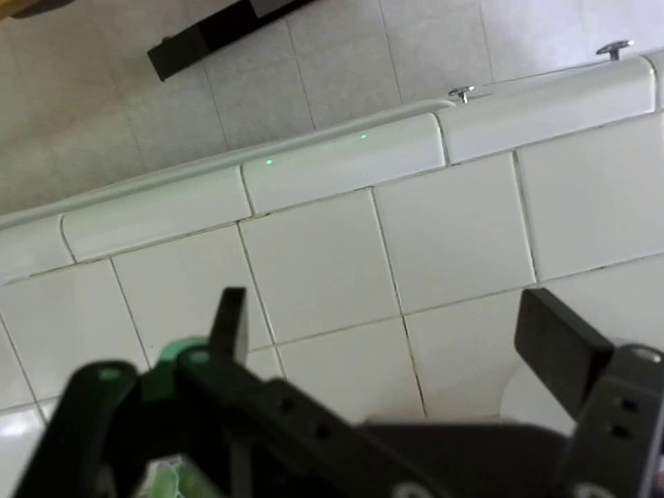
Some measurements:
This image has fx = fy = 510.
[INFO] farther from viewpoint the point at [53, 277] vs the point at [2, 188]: point at [2, 188]
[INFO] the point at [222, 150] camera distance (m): 1.3
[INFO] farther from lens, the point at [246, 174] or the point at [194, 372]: point at [246, 174]
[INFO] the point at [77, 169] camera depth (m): 1.3
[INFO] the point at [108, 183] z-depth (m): 1.3
